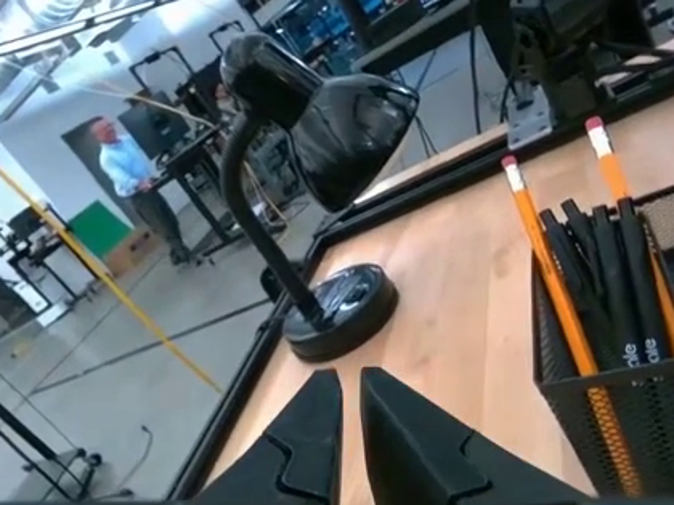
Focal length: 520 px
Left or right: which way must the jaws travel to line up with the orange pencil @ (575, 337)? Aligning the TCP with the orange pencil @ (575, 337) requires a shift to the right.
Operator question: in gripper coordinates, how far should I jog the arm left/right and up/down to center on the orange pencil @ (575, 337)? The sideways and vertical offset from the gripper's axis to the orange pencil @ (575, 337) is 11.2 cm to the right and 4.0 cm down.
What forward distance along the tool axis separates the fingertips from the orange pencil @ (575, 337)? In the pointing direction, the distance still to close between the jaws and the orange pencil @ (575, 337) is 11.1 cm.
